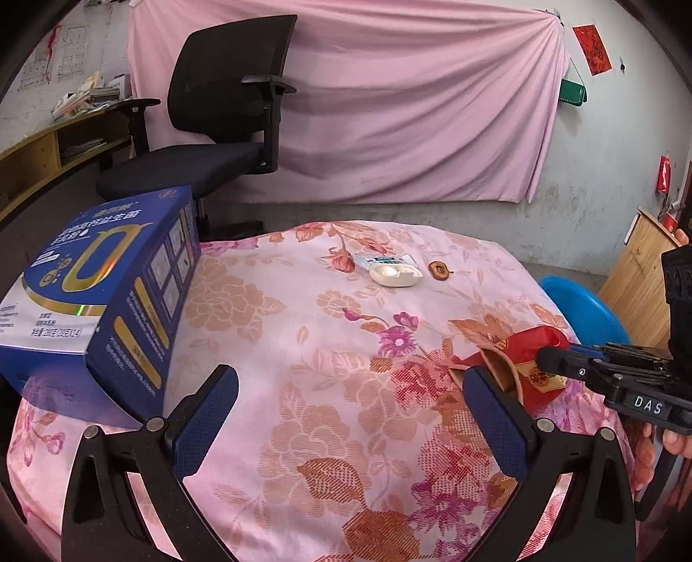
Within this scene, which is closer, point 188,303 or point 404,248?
point 188,303

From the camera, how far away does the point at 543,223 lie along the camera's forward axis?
1.258 meters

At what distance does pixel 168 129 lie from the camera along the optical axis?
0.688 meters

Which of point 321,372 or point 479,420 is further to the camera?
point 321,372

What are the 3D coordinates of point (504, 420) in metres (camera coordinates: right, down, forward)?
(0.051, 0.042, 0.067)

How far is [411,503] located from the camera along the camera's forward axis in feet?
0.323

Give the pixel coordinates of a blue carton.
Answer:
(100, 285)

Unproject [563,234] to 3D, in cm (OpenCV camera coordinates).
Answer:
(145.3, -38.4, 131.8)

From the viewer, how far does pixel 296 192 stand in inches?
39.40

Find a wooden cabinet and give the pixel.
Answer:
(640, 260)

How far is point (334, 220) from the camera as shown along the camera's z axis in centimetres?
118.4

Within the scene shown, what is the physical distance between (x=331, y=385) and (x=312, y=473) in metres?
0.054

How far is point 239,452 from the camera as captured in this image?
110 millimetres

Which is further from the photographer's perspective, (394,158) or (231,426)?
(394,158)

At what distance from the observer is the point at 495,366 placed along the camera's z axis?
153mm

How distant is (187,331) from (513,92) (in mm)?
1335

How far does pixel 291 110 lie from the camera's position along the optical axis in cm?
78.9

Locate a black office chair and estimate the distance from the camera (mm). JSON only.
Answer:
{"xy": [225, 87], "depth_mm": 595}

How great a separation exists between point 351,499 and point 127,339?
0.438 feet

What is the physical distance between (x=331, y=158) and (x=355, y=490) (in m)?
1.027
